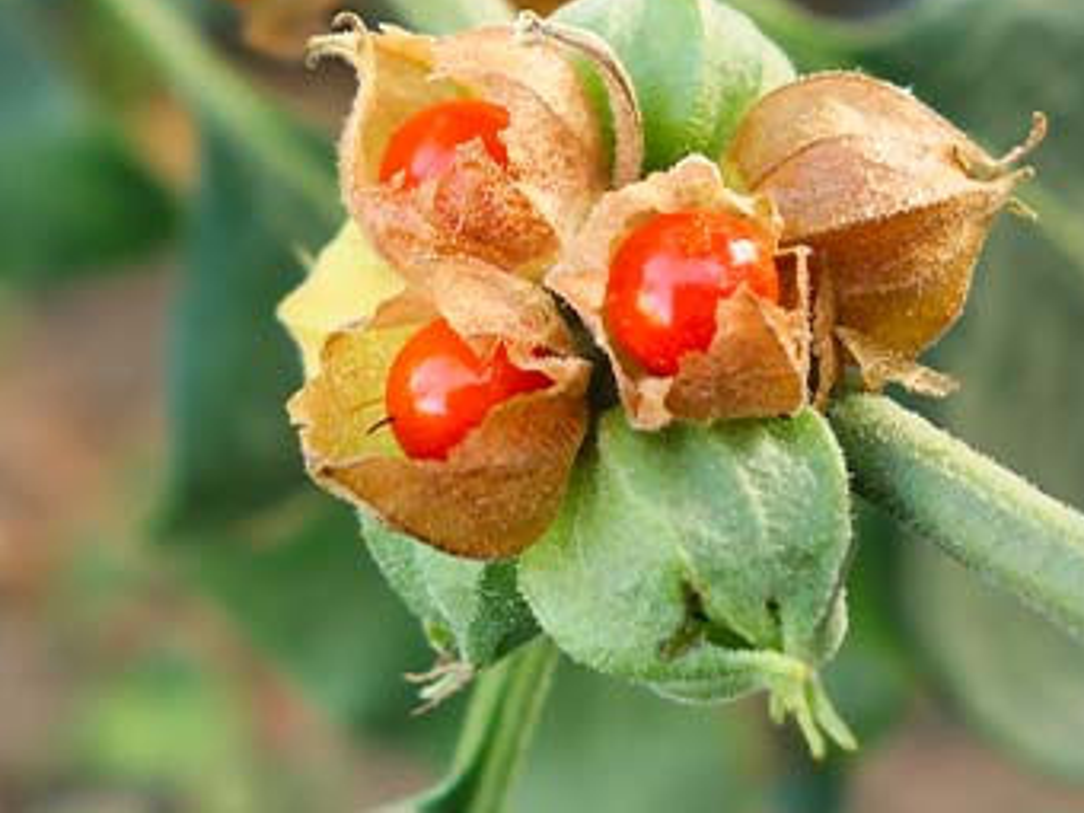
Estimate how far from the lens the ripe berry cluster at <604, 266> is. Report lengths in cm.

19.4 cm

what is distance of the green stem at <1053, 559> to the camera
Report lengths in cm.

18.5 cm

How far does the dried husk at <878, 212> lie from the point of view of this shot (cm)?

19.8 cm

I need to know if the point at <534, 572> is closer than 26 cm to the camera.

Yes

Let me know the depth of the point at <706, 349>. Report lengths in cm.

19.2 cm

